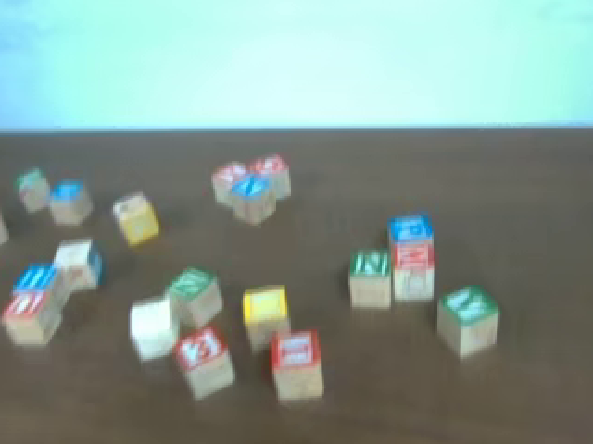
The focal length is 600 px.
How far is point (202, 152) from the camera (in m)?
0.701
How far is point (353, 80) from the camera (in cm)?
66.0
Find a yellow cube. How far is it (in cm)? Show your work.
Pixel: (132, 208)
Edge pixels: (126, 196), (145, 239)
Apparent size = sqrt((145 - 126)**2 + (239 - 196)**2) = 47 px
True size ~ 4.4 cm
Distance from the camera = focal length * true size / apparent size = 600 * 4.4 / 47 = 56.2 cm
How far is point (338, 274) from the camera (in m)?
0.496
